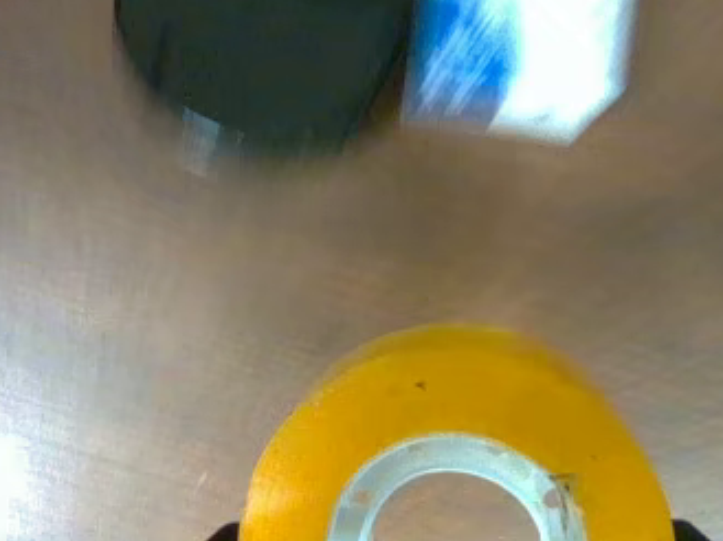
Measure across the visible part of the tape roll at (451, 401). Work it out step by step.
Physical size ≈ 4.8 cm
Edge pixels: (246, 514), (666, 511)
Size in pixels = √((666 − 246)² + (514 − 511)²) = 420 px
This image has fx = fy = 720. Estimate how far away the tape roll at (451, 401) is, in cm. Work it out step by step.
Distance = focal length × physical size / size in pixels = 720 × 4.8 / 420 = 8.2 cm
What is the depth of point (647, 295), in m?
0.139
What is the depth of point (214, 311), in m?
0.141
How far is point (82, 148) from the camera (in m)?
0.136
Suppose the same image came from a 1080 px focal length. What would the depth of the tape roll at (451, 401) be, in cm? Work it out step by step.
Distance = focal length × physical size / size in pixels = 1080 × 4.8 / 420 = 12.3 cm
